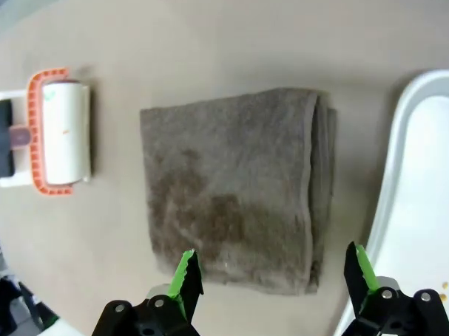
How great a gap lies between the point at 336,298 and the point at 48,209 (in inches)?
15.62

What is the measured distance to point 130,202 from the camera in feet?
0.884

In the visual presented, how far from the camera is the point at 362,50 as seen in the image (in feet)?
0.541

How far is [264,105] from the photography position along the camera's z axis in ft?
0.588

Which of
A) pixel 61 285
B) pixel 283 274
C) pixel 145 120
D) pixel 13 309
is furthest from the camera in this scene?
pixel 13 309

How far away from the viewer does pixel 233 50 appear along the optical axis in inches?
7.99

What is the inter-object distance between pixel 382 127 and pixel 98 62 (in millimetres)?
281

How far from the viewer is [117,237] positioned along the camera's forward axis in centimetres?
28.8

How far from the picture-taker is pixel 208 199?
0.705 feet

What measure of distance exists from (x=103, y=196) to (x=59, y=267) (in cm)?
20.7

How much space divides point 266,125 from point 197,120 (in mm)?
55

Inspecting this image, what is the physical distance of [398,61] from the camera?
15.5cm

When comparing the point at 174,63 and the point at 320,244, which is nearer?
the point at 320,244

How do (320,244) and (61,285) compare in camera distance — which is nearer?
(320,244)

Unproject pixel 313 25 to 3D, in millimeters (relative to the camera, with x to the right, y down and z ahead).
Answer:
(67, -107, 176)

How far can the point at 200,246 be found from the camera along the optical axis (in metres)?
0.222

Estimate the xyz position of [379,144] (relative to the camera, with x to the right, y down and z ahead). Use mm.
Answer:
(111, -18, 171)
